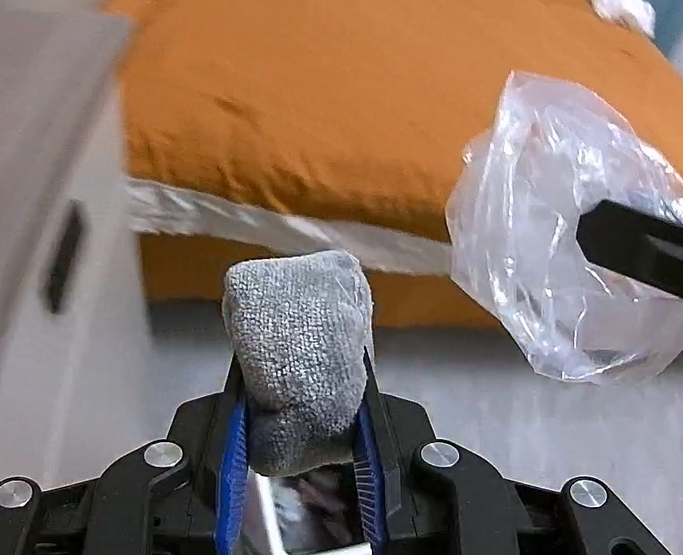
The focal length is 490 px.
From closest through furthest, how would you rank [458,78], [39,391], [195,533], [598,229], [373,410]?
[195,533]
[373,410]
[598,229]
[39,391]
[458,78]

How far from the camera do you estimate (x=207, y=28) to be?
78.7 centimetres

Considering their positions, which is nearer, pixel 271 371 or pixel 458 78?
pixel 271 371

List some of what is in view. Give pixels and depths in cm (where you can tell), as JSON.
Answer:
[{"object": "nubby grey folded cloth", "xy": [297, 344], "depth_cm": 10.0}, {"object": "orange bed", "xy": [372, 45], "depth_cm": 88.9}, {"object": "crumpled clear plastic bag", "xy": [557, 230]}, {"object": "white bin", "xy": [293, 525], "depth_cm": 81.2}]

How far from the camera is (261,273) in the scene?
0.11 metres

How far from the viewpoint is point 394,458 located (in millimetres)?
81

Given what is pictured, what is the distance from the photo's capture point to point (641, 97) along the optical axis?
3.793ft

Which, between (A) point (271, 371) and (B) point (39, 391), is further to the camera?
(B) point (39, 391)

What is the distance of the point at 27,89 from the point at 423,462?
291 millimetres

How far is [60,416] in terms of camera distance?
29.9 centimetres

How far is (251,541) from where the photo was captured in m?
0.73

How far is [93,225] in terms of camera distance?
0.35 metres

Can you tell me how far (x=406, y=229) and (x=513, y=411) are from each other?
59.8 cm

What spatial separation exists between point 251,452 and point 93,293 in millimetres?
338

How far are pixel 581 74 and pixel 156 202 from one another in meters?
1.08

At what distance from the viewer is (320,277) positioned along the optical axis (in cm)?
10.8

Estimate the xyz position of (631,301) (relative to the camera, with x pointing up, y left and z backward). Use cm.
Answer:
(-0.9, -9.5, -14.2)

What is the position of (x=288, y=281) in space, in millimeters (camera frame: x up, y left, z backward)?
(-1, 12, -107)
